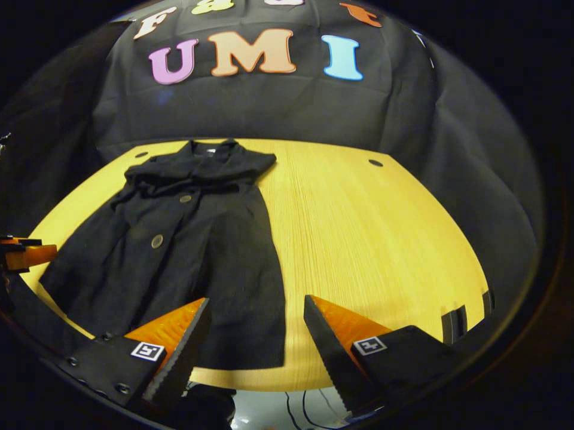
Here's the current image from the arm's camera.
Checking the table @ (x=381, y=239) against the garment @ (x=183, y=257), the farther from the camera turns out to be the table.
Along the camera's viewing axis, the spot at (x=121, y=312) is 12.8 centimetres out.
distance from the garment @ (x=183, y=257) to the table @ (x=381, y=239) is roughly 30.0 centimetres
